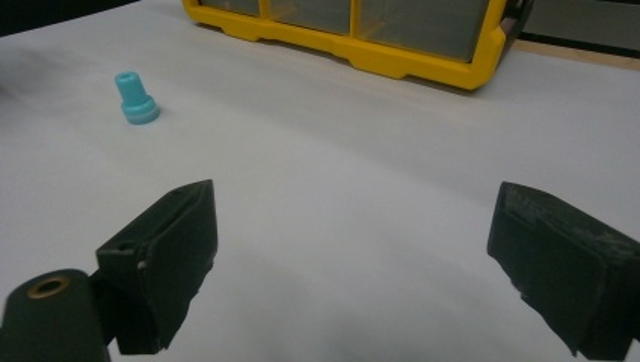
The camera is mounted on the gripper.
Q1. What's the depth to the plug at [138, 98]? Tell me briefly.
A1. The plug at [138, 98] appears at a camera distance of 261 mm.

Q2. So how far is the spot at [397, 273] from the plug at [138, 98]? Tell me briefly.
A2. A string stretched from the spot at [397, 273] to the plug at [138, 98] would measure 236 mm.

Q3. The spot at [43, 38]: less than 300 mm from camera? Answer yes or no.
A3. no

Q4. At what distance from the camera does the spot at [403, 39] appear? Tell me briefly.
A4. The z-distance from the camera to the spot at [403, 39] is 299 mm.

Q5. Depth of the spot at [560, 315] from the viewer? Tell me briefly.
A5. From the viewpoint of this photo, the spot at [560, 315] is 71 mm away.

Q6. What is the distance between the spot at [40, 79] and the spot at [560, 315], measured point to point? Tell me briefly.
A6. Between the spot at [40, 79] and the spot at [560, 315], the distance is 456 mm.

